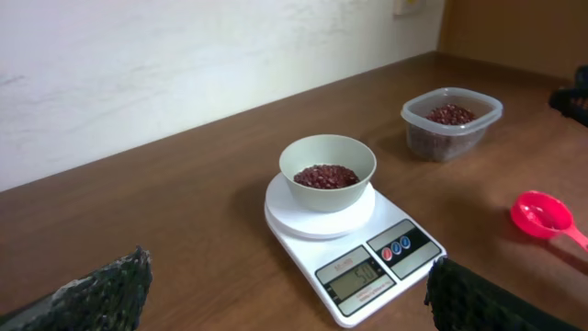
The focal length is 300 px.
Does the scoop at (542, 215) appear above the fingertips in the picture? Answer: Yes
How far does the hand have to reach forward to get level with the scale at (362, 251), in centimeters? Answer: 19.0 centimeters
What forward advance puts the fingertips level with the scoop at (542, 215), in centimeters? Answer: 24.3 centimeters
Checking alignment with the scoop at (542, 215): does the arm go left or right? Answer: Right
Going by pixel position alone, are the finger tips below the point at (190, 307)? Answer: No
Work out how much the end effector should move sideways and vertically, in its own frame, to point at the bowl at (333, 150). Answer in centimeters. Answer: Right 5.6 centimeters; down 9.4 centimeters
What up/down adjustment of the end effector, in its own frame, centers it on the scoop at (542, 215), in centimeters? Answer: Down 15.1 centimeters
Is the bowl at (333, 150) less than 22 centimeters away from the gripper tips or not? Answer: No
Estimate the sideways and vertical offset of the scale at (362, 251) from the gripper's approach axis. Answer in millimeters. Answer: Right 77 millimeters; down 163 millimeters
